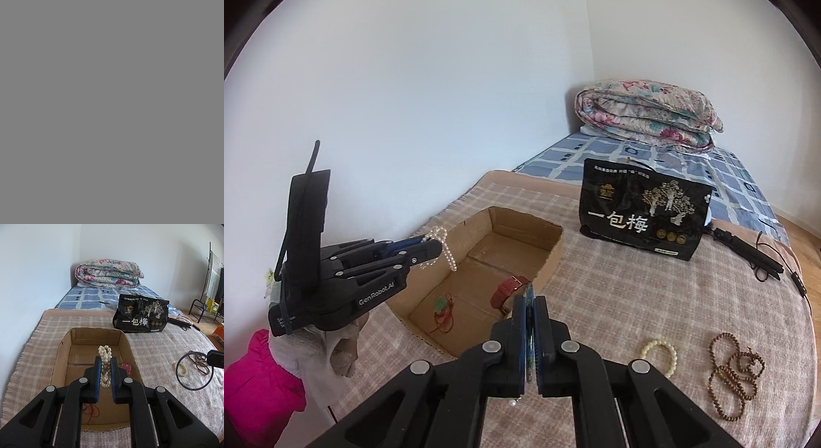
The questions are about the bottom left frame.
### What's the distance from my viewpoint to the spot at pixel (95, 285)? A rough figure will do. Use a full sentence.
The spot at pixel (95, 285) appears at a camera distance of 1007 mm.

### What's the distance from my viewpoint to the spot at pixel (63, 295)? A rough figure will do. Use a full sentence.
The spot at pixel (63, 295) appears at a camera distance of 749 mm.

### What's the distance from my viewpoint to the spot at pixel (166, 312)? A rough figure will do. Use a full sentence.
The spot at pixel (166, 312) appears at a camera distance of 416 mm.

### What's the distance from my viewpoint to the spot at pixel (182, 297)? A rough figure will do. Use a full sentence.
The spot at pixel (182, 297) appears at a camera distance of 1738 mm.

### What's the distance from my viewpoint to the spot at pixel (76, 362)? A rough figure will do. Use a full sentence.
The spot at pixel (76, 362) appears at a camera distance of 272 mm.

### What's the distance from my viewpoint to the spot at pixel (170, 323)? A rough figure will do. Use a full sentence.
The spot at pixel (170, 323) appears at a camera distance of 552 mm.

